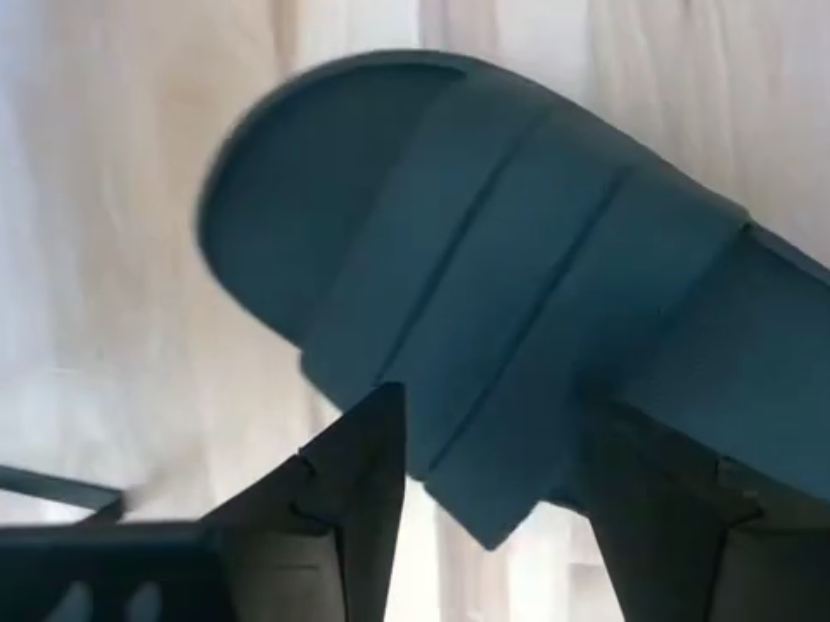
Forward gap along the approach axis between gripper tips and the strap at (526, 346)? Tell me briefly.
Something like 1.4 centimetres.
